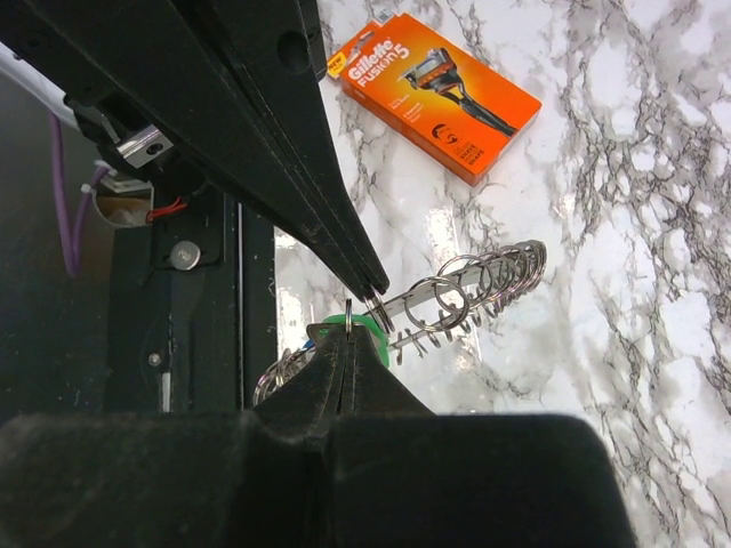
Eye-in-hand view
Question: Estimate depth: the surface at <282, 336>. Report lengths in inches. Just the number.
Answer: 16.1

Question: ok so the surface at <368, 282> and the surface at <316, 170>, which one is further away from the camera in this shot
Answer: surface at <368, 282>

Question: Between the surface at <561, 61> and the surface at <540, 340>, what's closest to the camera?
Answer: surface at <540, 340>

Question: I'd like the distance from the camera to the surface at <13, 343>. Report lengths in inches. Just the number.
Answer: 16.9

